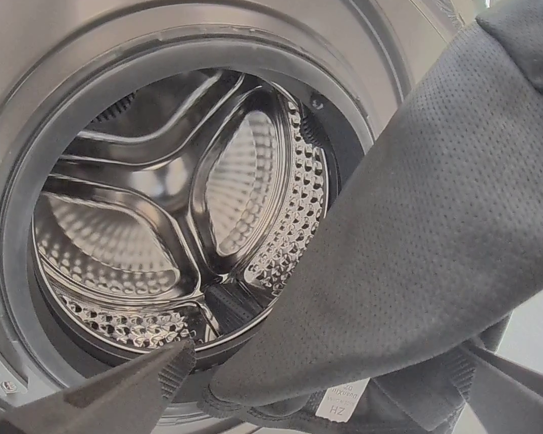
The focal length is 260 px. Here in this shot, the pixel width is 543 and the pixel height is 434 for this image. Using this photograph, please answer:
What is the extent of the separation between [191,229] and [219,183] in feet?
0.32

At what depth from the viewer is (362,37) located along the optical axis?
6.73 inches

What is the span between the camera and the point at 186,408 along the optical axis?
8.37 inches

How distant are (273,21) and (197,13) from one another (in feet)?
0.16

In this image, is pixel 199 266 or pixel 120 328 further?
pixel 199 266

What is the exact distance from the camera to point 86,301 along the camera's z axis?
1.291 ft

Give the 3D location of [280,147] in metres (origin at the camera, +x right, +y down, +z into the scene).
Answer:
(0.016, -0.137, 0.508)

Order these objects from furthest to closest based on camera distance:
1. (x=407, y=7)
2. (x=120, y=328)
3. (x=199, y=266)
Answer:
1. (x=199, y=266)
2. (x=120, y=328)
3. (x=407, y=7)

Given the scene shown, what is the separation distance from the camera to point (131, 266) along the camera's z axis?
451 mm

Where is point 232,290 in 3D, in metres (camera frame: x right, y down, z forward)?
(-0.078, 0.145, 0.511)

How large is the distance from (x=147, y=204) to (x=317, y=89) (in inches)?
13.35

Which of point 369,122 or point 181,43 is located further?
point 369,122

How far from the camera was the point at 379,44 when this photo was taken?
0.592ft

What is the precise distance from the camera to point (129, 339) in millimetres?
393

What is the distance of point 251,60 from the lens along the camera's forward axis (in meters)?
0.14

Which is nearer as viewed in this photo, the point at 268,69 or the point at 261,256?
the point at 268,69

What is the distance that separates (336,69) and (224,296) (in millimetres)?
423

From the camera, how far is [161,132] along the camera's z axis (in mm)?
379

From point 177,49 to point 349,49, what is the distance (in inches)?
5.05

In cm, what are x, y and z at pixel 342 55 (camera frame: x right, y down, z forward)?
(5.0, -12.2, 17.1)

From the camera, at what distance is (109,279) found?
0.43m

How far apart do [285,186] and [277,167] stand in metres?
0.04

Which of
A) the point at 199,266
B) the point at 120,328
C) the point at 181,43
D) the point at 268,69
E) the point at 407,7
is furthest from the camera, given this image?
the point at 199,266
